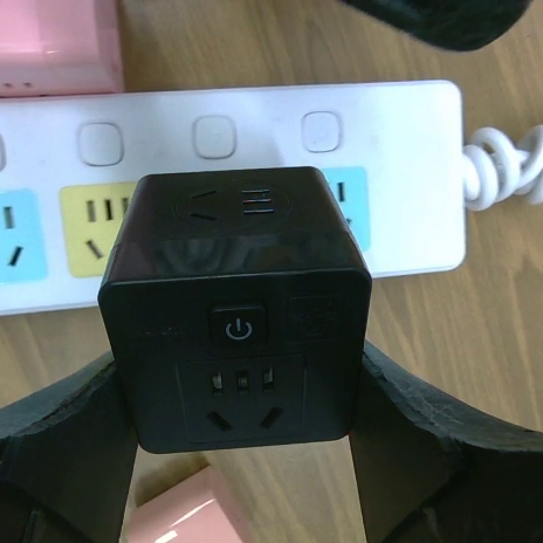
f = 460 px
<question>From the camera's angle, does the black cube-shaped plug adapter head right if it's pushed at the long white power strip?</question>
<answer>no</answer>
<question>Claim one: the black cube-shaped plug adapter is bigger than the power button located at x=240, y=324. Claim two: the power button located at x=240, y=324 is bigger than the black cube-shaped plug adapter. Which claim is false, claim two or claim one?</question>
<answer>claim two</answer>
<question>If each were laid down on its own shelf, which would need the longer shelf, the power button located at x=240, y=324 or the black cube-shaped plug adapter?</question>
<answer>the black cube-shaped plug adapter</answer>
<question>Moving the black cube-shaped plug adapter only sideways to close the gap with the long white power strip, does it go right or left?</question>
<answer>left</answer>
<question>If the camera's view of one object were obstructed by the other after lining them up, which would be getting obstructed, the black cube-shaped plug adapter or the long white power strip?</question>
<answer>the long white power strip</answer>
